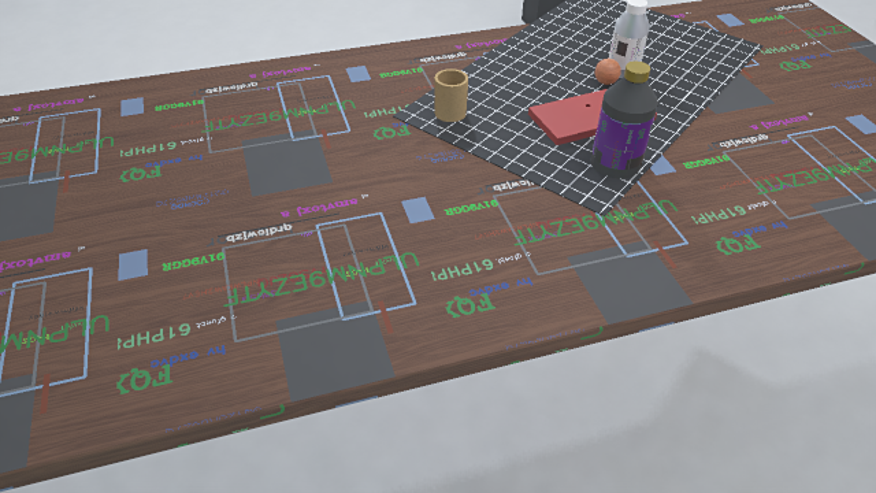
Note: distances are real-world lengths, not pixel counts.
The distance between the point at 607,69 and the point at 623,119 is 9.3 in.
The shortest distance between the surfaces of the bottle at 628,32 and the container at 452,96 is 10.3 in.
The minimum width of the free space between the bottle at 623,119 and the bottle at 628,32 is 7.7 in.
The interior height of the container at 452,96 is 2.2 in.
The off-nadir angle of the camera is 46 deg.
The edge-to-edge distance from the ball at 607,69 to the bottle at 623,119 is 6.2 in.
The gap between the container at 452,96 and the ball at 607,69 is 8.7 in.
